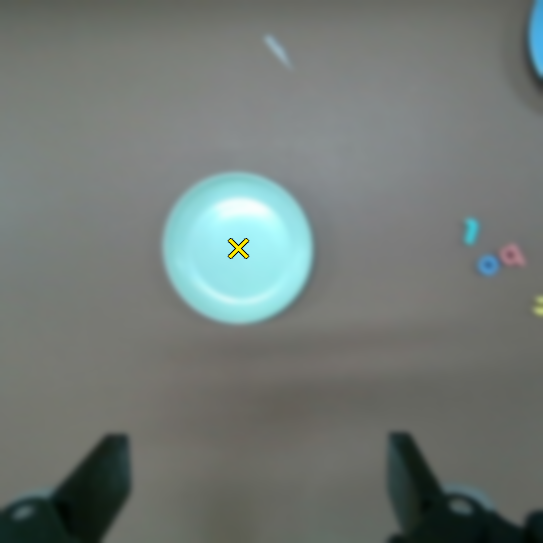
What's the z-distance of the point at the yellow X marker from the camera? 596 mm
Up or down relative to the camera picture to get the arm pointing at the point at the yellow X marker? up
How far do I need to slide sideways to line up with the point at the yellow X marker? left by 57 mm
